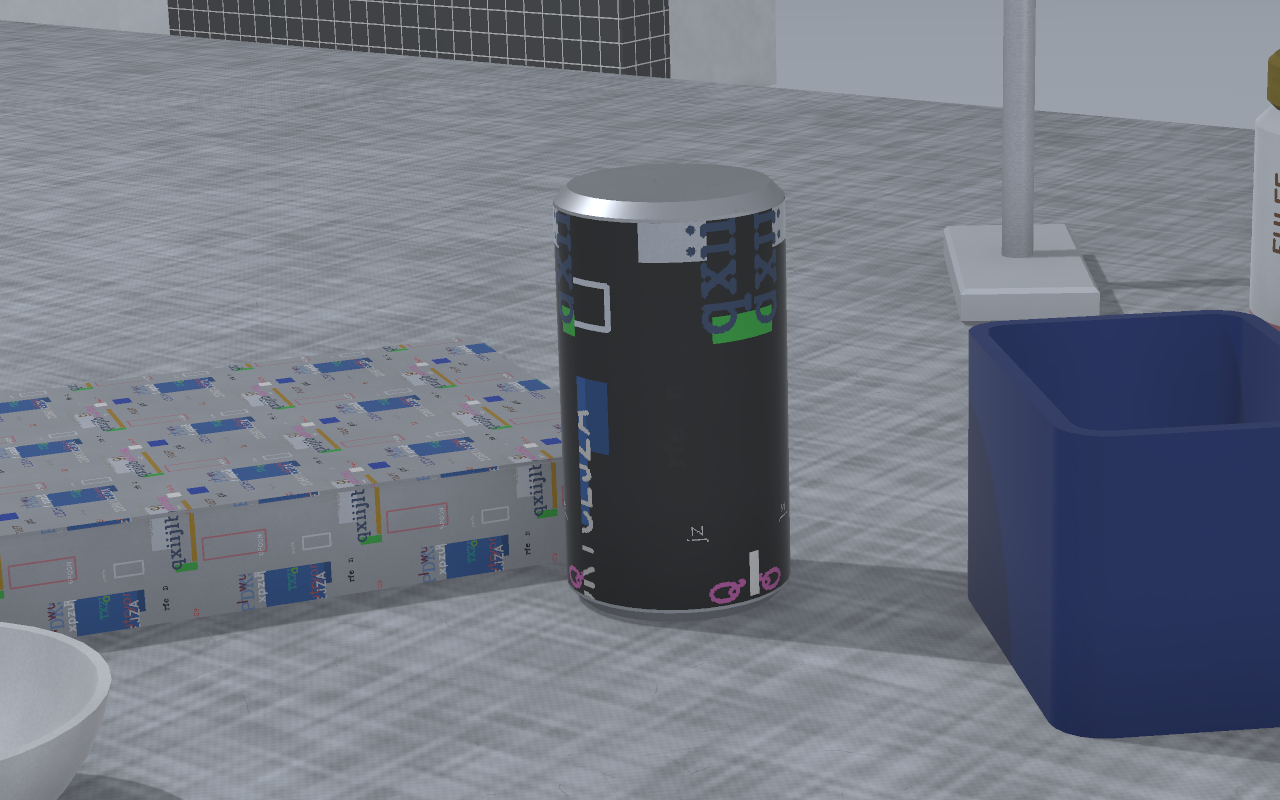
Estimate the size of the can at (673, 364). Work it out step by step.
True size: about 13.2 cm
Opposite edges: (667, 164), (681, 621)
Size in the image = sqrt((681 - 667)^2 + (621 - 164)^2) = 457 px
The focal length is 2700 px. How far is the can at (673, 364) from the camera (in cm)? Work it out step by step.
Distance = focal length * true size / size in the image = 2700 * 13.2 / 457 = 78.0 cm
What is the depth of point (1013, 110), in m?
1.132
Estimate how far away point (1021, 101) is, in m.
1.131
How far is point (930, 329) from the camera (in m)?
1.095
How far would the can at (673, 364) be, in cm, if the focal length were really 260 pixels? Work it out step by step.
Distance = focal length * true size / size in the image = 260 * 13.2 / 457 = 7.5 cm
